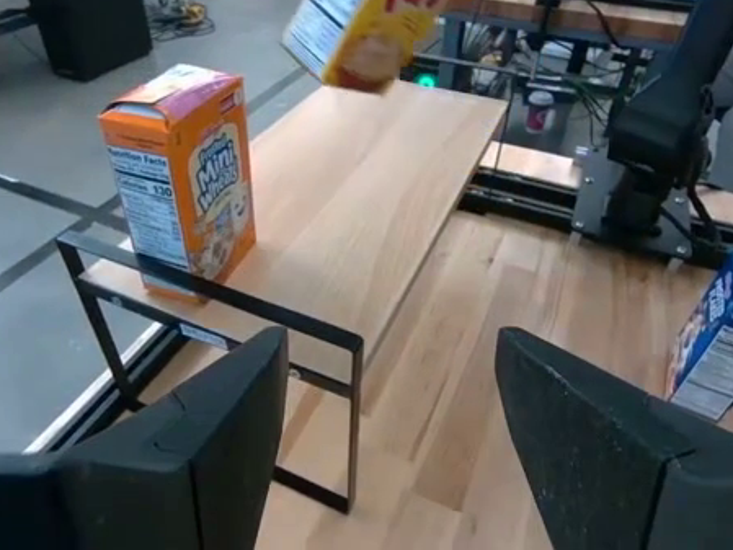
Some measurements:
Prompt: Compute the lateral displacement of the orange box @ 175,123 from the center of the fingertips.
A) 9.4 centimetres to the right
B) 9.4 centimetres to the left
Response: B

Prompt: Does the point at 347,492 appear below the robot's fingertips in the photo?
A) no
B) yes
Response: B

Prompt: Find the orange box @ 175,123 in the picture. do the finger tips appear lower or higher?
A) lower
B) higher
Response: A

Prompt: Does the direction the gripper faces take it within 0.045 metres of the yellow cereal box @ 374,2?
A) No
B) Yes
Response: A

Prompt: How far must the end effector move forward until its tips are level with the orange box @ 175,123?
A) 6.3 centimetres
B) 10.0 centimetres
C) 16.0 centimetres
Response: C

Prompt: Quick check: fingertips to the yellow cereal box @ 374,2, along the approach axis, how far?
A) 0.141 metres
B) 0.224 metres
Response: B

